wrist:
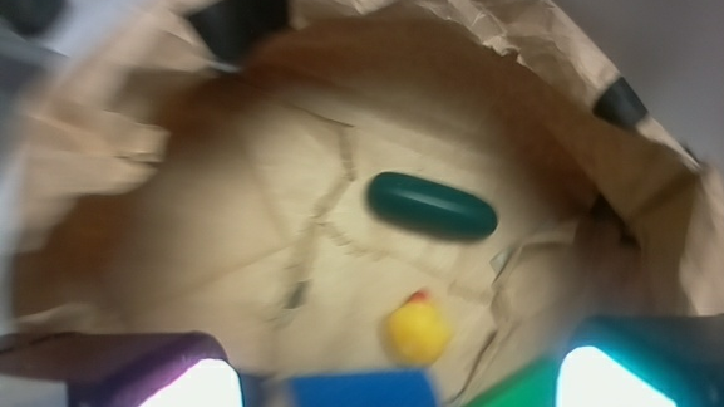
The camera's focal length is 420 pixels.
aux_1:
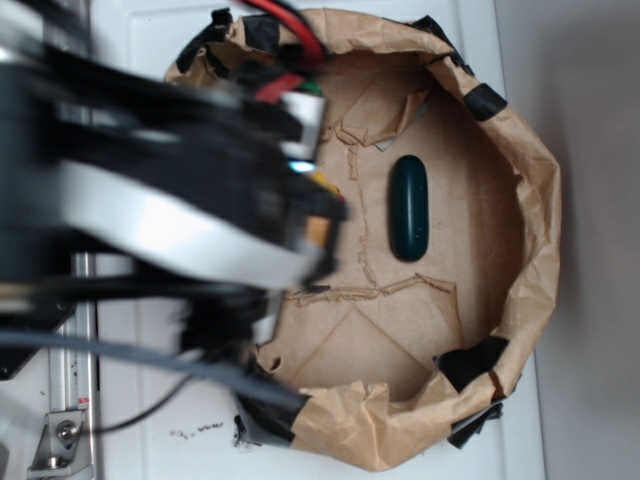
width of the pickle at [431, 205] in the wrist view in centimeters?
3 cm.

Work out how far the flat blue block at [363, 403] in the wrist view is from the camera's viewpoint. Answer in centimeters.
20 cm.

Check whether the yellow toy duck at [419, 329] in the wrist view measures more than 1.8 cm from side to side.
Yes.

